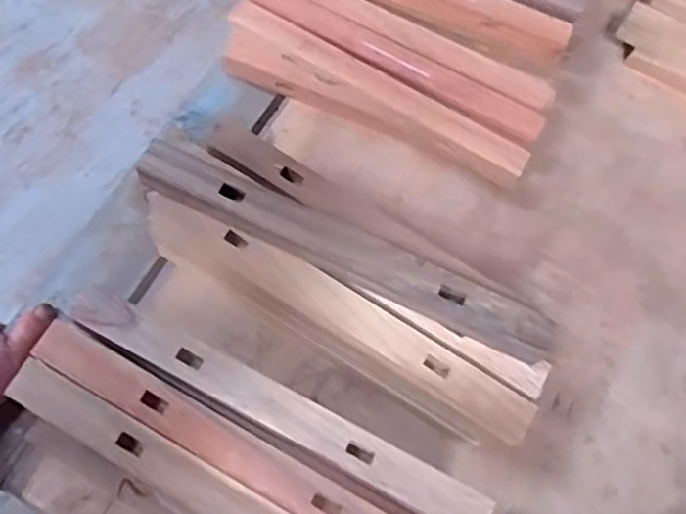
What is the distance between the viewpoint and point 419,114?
67.6 centimetres

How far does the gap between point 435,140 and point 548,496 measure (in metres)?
0.341

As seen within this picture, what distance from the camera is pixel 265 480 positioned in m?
0.465

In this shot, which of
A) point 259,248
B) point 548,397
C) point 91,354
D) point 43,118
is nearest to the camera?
point 91,354

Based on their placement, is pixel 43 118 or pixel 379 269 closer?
pixel 379 269

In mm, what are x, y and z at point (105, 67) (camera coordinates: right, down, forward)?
(-545, -434, 1468)

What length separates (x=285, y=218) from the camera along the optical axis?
1.621 ft

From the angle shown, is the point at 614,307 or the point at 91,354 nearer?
the point at 91,354

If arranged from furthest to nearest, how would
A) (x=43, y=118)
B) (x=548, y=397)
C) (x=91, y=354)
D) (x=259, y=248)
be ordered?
1. (x=43, y=118)
2. (x=548, y=397)
3. (x=259, y=248)
4. (x=91, y=354)

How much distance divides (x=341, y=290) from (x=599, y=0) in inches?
20.20

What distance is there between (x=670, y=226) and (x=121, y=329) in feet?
1.776

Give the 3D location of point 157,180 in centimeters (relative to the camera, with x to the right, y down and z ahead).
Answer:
(-14.2, -5.8, 49.7)

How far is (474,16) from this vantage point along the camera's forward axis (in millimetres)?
679

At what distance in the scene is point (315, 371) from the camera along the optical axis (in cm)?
62.2

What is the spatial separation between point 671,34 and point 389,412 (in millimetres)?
488

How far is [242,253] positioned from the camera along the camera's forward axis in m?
0.527

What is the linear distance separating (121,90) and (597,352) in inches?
47.21

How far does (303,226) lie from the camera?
0.494 metres

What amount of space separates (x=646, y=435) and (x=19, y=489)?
545 millimetres

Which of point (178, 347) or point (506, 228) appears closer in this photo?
point (178, 347)

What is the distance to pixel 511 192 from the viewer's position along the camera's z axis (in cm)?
69.1

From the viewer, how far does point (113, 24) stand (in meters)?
1.529

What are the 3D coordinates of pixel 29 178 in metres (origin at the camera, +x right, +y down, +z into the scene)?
(-0.669, -0.167, 1.372)
